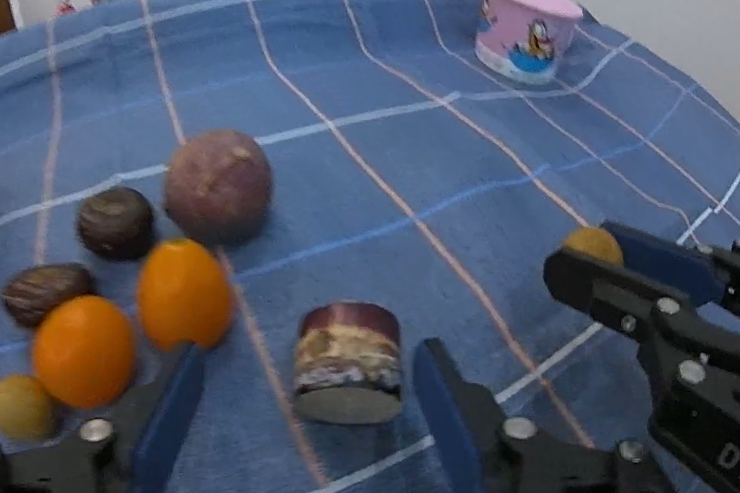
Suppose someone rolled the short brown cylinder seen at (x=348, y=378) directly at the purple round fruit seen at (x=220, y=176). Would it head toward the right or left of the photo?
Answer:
left
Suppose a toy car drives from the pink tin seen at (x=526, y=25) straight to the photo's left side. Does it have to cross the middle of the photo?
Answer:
yes
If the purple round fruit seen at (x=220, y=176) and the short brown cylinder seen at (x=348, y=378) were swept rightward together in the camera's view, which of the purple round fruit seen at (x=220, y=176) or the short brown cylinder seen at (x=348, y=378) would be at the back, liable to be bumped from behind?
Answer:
the purple round fruit
